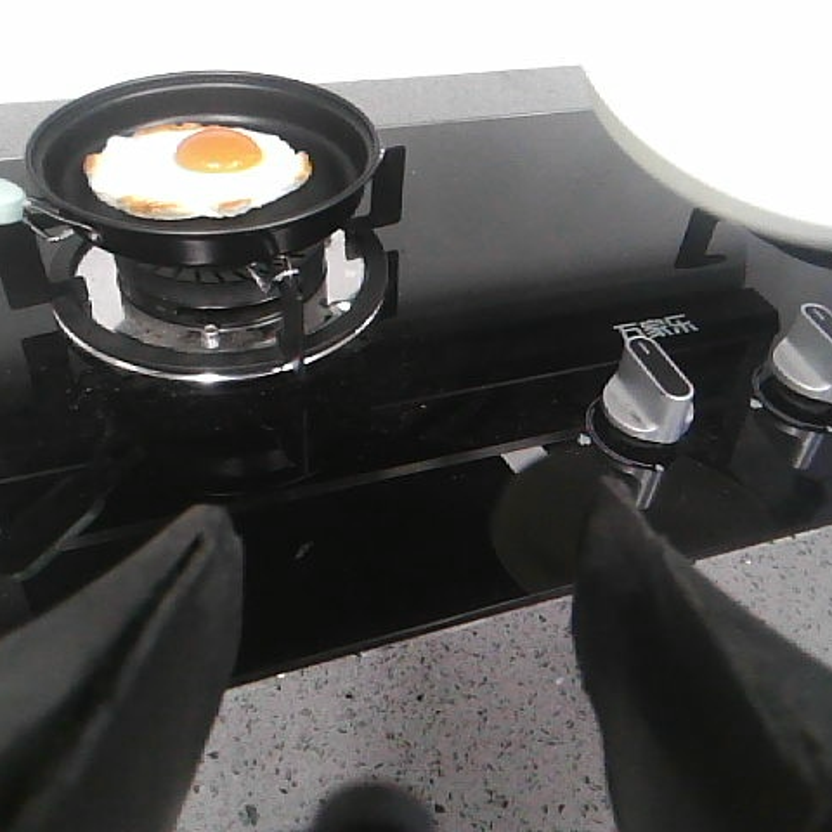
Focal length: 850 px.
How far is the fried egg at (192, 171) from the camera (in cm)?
40.6
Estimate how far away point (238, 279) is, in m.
0.41
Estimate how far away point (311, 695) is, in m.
0.30
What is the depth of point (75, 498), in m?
0.35
